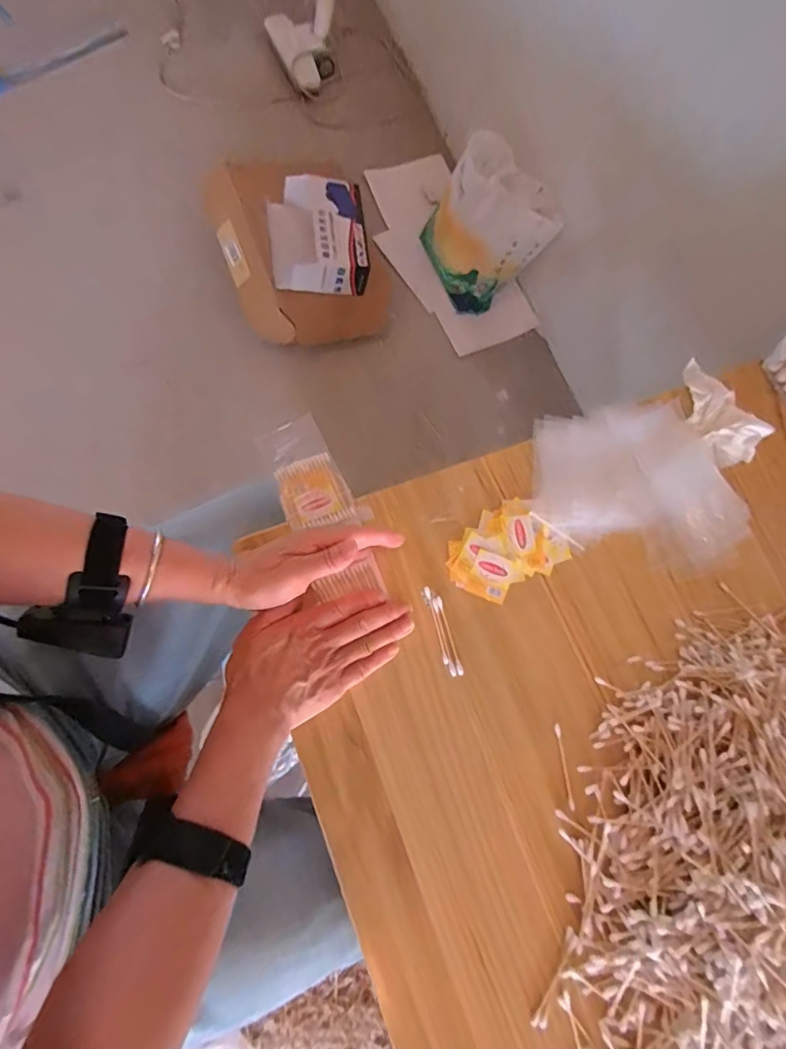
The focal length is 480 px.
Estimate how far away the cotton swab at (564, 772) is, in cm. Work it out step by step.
Edge pixels: (556, 723), (573, 811)
Real span ~ 8.4 cm
Span in the image = sqrt((573 - 556)**2 + (811 - 723)**2) = 90 px
Distance = focal length * real span / span in the image = 480 * 8.4 / 90 = 44.8 cm
